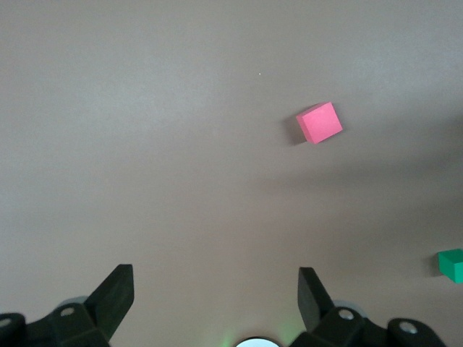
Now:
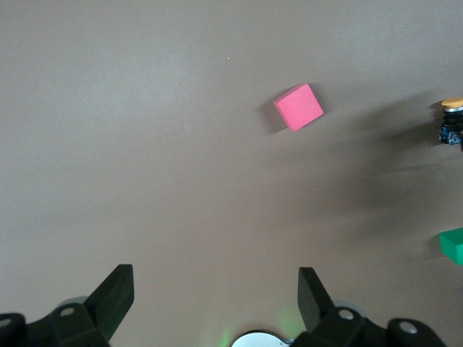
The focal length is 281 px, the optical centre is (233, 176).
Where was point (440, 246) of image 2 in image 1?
[438, 265]
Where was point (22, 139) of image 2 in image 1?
[56, 129]
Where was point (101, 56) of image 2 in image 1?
[144, 60]
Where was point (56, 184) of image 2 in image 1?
[82, 175]
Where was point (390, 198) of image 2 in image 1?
[394, 215]
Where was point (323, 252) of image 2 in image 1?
[329, 262]
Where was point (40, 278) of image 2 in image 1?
[51, 267]
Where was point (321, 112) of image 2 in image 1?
[340, 129]
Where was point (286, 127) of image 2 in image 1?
[306, 140]
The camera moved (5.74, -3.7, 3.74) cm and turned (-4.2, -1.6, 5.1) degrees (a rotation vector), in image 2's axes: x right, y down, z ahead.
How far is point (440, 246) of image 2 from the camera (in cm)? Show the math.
In image 1: (438, 265)
Lens distortion: small
Corrected for the turn = (438, 265) rotated by (4.2, 1.6, -5.1) degrees = (453, 226)
Disparity in y = 226 - 246 = -20 px
Pixels from centre = 226 - 176 = 50 px
Depth = (focal length · move down - pixels from centre · move ahead) / disparity = (281 · (-3.7) - 50 · 3.74) / (-20) = (-1039.7 - 187) / (-20) = -1226.7 / (-20) = 61.3 cm
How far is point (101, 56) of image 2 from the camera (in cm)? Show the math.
In image 1: (144, 60)
Lens distortion: small
Corrected for the turn = (144, 60) rotated by (4.2, 1.6, -5.1) degrees = (139, 45)
Disparity in x = 139 - 101 = 38 px
Pixels from centre = 139 - 233 = -94 px
Depth = (focal length · move right - pixels from centre · move ahead) / disparity = (281 · 5.74 - (-94) · 3.74) / 38 = (1612.94 - (-351.56)) / 38 = 1964.5 / 38 = 51.7 cm
